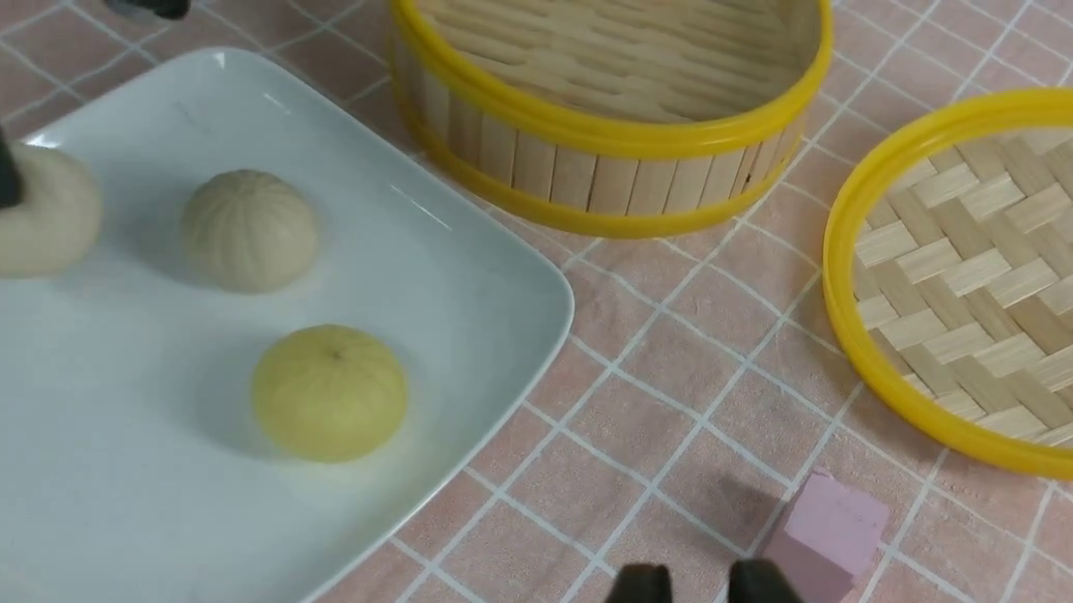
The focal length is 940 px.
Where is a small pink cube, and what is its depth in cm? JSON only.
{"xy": [825, 540], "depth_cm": 35.8}
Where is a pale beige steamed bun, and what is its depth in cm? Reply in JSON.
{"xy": [249, 219], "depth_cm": 37.4}
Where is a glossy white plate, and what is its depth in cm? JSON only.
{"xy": [166, 535], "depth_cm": 34.5}
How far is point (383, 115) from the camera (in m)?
0.49
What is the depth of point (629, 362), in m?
0.43
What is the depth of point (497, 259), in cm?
43.0
